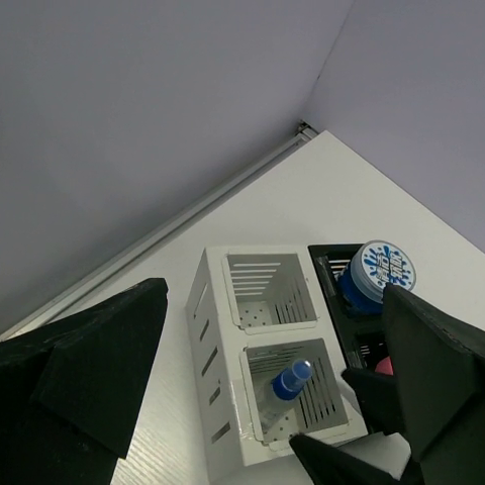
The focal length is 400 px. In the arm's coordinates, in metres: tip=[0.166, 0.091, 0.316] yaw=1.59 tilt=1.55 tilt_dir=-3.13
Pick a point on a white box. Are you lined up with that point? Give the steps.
White box: at (258, 313)
Where the gripper would land if lowered straight down: (161, 449)
Error right in the image ≈ 0.078 m
Error up in the image ≈ 0.147 m
Image right, in the arm's axes = (cos(yaw), sin(yaw)) = (cos(1.59), sin(1.59)) = (-0.019, 1.000)
Image up, in the arm's axes = (-sin(yaw), cos(yaw)) = (-1.000, -0.019)
Move = error right · image right + error up · image up = 0.078 · (-0.019, 1.000) + 0.147 · (-1.000, -0.019) = (-0.148, 0.075) m
Goal = tip + move = (0.166, 0.091) + (-0.148, 0.075) = (0.018, 0.166) m
Length of the move = √((-0.148)² + 0.075²) = 0.166 m
Lined up (within 0.02 m)? 0.166 ≥ 0.02, so no
